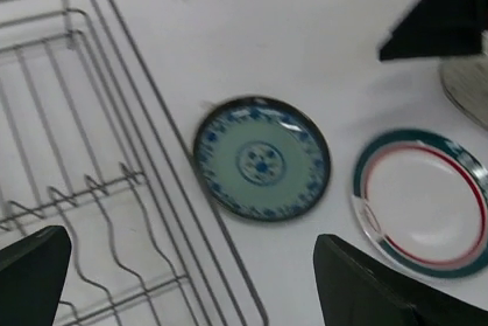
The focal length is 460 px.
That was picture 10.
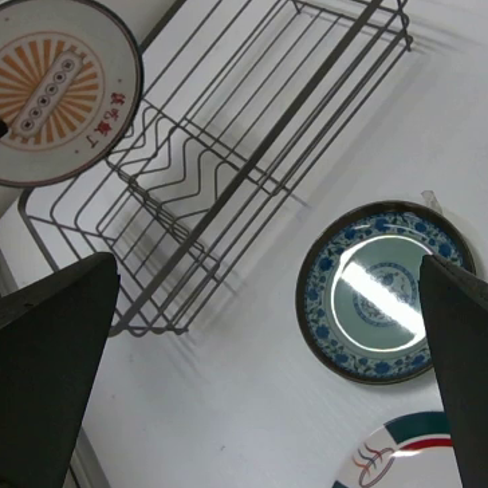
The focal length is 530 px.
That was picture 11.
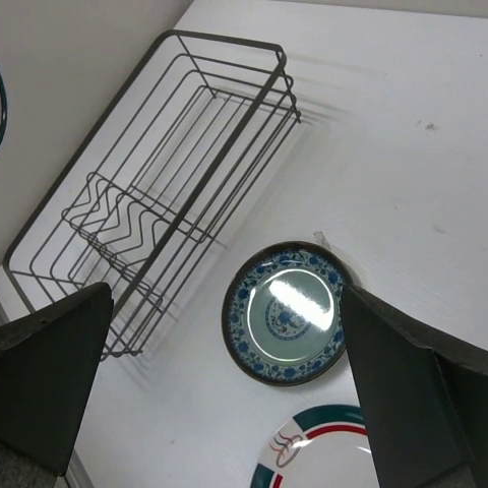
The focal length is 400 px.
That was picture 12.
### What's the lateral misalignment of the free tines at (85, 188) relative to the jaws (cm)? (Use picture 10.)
11.7 cm left

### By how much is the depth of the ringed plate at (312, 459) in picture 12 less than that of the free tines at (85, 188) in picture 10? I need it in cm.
10.5 cm

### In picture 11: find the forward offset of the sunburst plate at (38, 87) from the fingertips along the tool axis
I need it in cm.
30.6 cm

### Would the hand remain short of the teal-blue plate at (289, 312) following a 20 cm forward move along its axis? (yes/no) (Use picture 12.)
no

